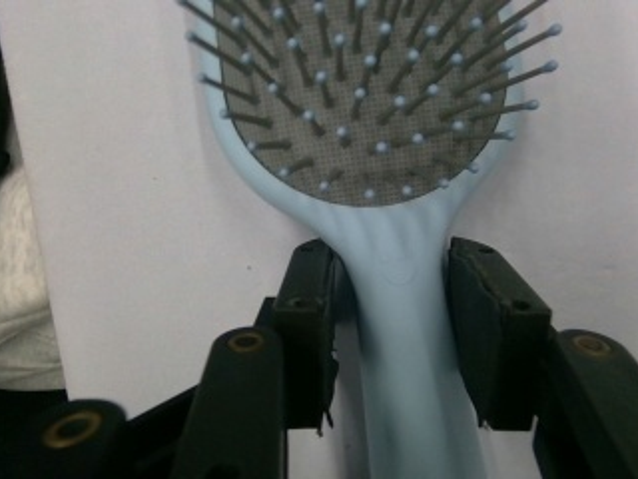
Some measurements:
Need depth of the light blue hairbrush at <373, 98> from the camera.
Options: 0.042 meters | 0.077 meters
0.077 meters
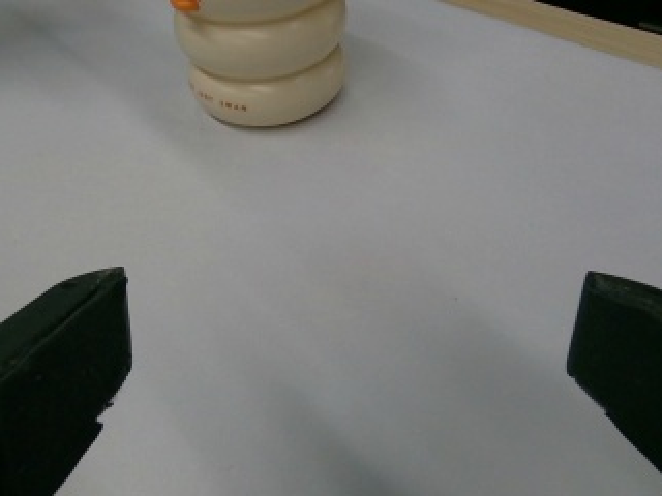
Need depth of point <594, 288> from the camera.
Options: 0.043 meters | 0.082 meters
0.082 meters
